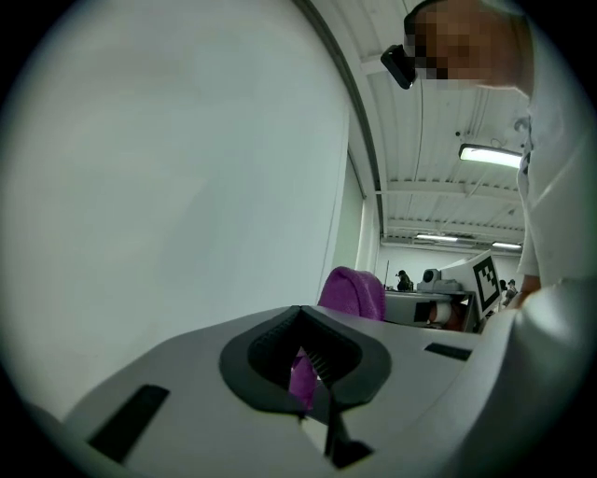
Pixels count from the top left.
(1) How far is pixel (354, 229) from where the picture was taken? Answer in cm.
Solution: ~180.9 centimetres
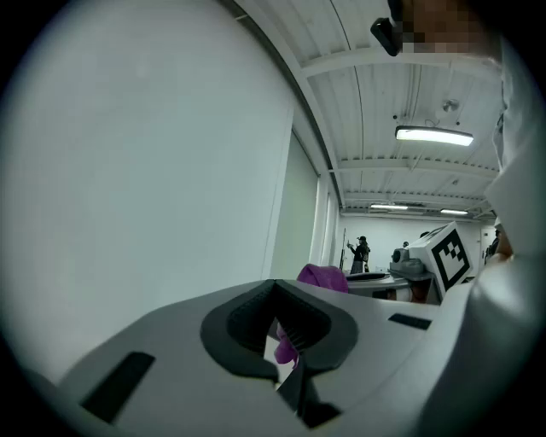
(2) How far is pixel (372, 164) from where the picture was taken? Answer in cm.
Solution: ~203.1 centimetres
